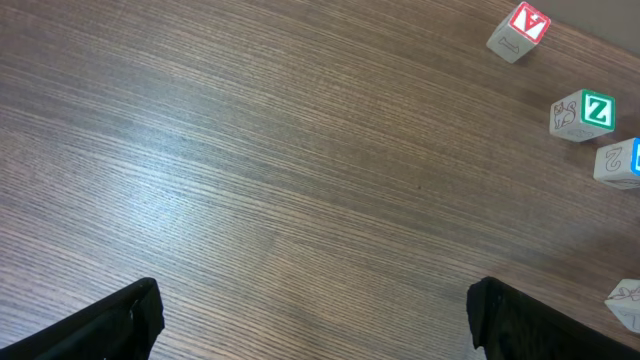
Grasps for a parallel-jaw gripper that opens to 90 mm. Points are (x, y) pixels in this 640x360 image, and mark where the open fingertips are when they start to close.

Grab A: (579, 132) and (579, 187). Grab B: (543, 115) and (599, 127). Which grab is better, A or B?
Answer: B

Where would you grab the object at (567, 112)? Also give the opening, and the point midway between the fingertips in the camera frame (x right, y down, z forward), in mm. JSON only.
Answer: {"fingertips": [[547, 95], [595, 147]], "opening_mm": 60, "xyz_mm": [216, -52, 278]}

